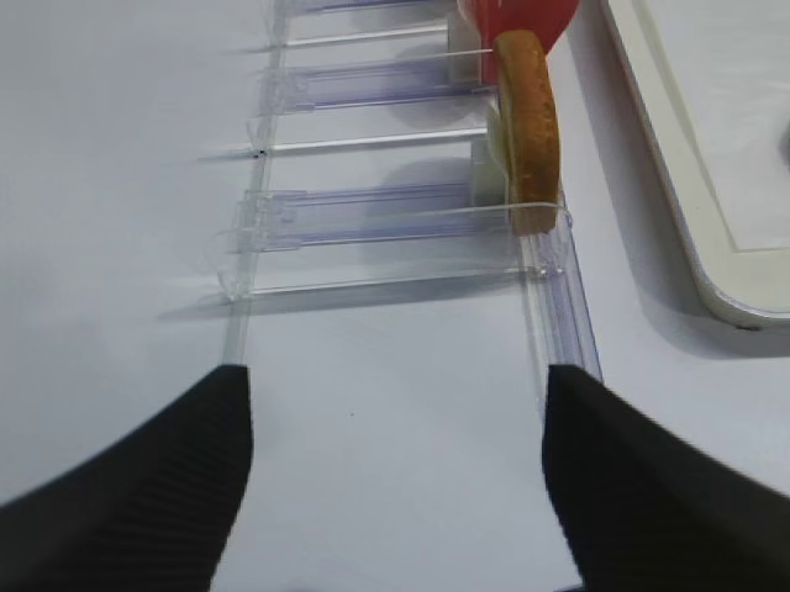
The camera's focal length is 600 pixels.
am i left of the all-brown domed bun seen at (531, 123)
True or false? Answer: true
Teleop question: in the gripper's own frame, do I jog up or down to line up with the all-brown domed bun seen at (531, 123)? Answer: up
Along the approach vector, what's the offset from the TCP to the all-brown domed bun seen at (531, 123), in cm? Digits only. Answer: 15.9
